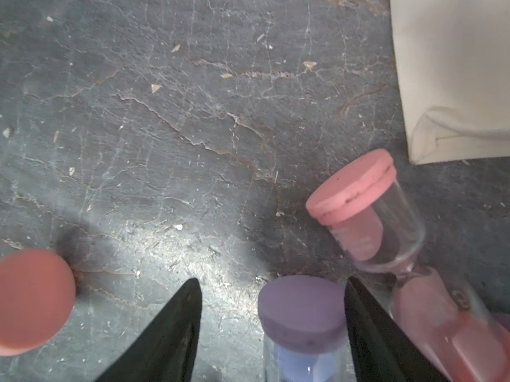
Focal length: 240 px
Q: in the gripper's frame, how should the end effector translate to align with the upright pink hourglass at <17, 302>? Use a full sentence. Depth aside, aligning with the upright pink hourglass at <17, 302> needs a move of 119 mm left and 16 mm down.
how far in front of the tool tip is the upright pink hourglass at <17, 302>, along the approach
Use a full sentence. The approach-axis offset between the TCP and the upright pink hourglass at <17, 302> is 8 mm.
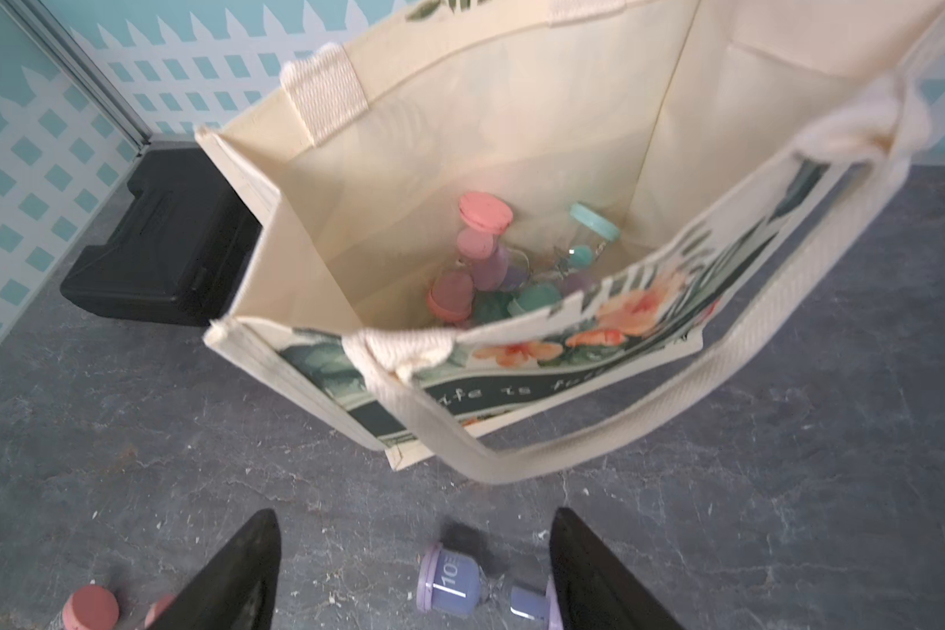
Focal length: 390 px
how far in front of the tool tip is the bagged hourglasses at <476, 248>, along the approach
Use a full sentence. The approach-axis offset between the TCP and the bagged hourglasses at <476, 248> is 244 mm.
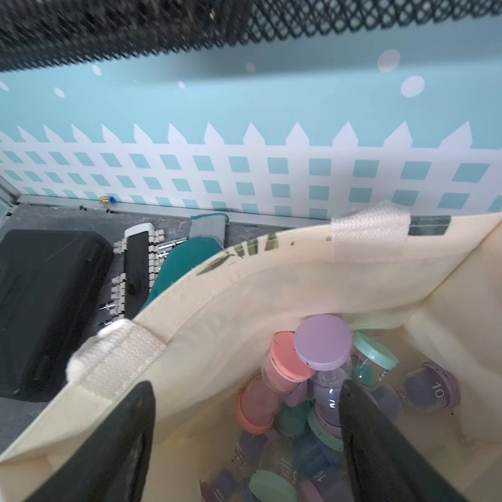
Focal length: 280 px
how far in front of the tool tip is the lilac hourglass at <323, 344>, along the approach
Use a full sentence. The approach-axis offset between the TCP and the lilac hourglass at <323, 344> is 98 mm.
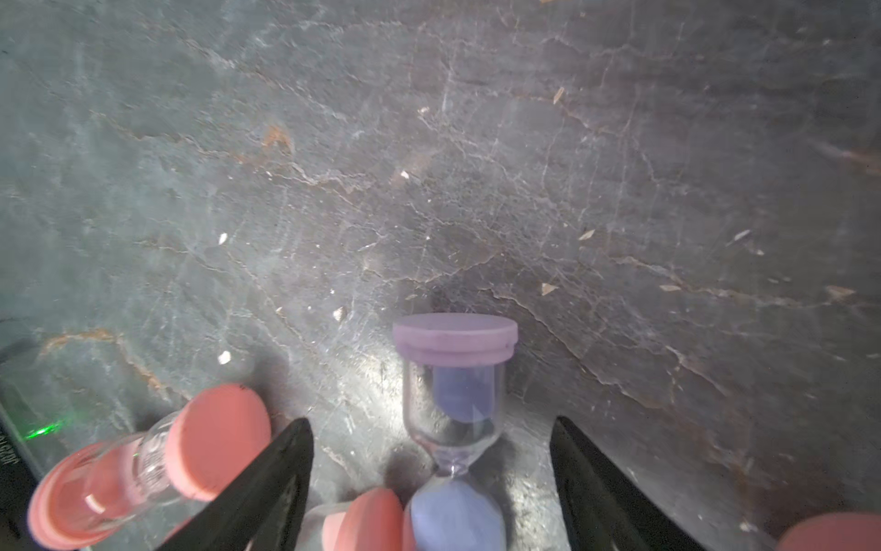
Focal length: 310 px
how far in front of the tool tip is the pink hourglass at <143, 467>, along the approach
Use a full sentence. The approach-axis offset between the TCP and the pink hourglass at <143, 467> is 21 mm.
